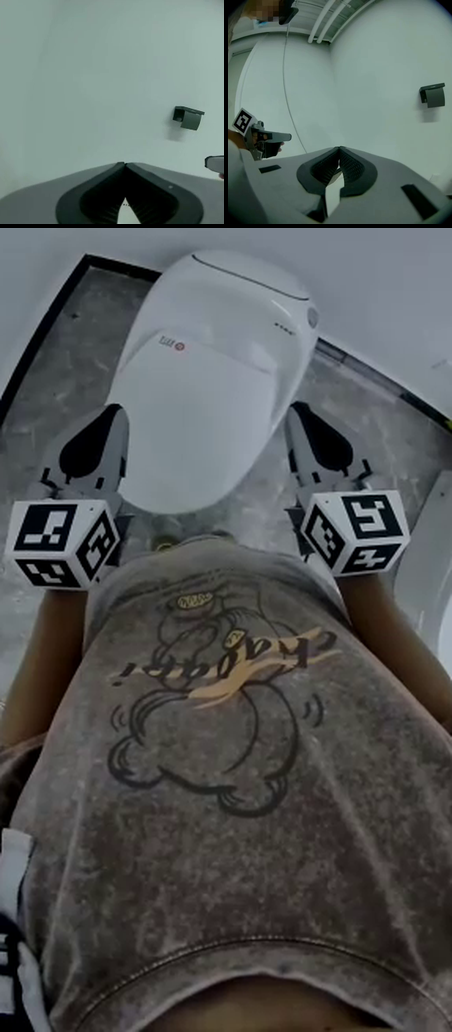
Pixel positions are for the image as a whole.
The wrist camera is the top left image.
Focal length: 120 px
How wide is the small black holder at (189, 116) from the gripper's point of view? Reply in plain English. -> The width across the small black holder at (189, 116) works out to 187 millimeters.
